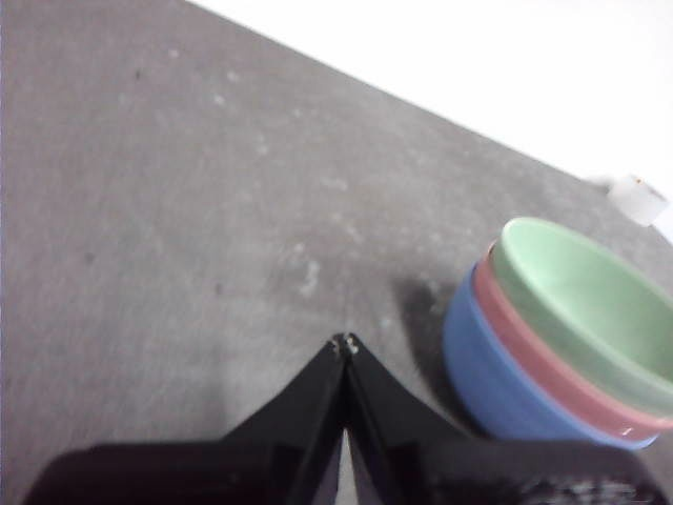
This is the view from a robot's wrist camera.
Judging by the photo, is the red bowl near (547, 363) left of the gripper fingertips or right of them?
right
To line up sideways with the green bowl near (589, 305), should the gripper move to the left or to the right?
right
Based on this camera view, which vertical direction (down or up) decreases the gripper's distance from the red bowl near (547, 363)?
down
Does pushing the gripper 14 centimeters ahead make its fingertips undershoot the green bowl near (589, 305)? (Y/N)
Y
